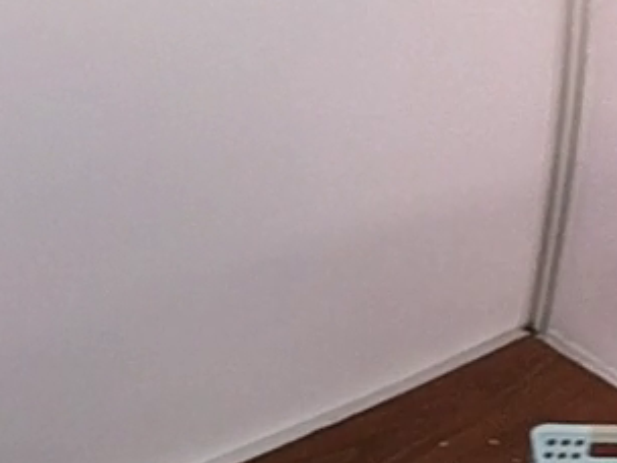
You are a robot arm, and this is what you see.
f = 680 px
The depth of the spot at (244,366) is 68.9 centimeters.
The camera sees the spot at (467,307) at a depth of 87.8 centimeters.
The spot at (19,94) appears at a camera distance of 48.3 centimeters.
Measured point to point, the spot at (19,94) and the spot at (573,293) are 75.1 centimeters apart.
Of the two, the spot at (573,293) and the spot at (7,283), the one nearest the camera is the spot at (7,283).
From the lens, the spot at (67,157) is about 52.1 centimeters away.
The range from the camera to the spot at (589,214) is 86.9 centimeters.
